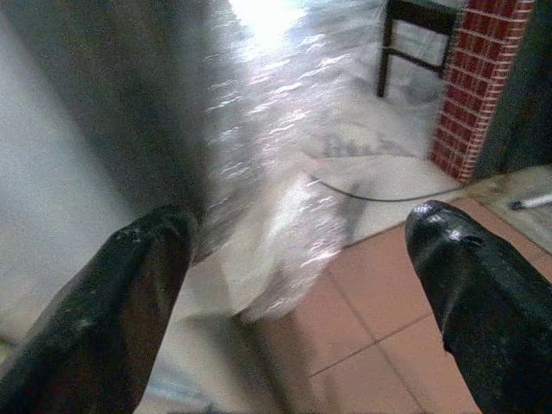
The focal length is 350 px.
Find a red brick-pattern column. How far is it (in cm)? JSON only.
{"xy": [489, 32], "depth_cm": 83.7}
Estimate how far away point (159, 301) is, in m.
0.08
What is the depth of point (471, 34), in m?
0.88
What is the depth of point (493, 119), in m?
0.94
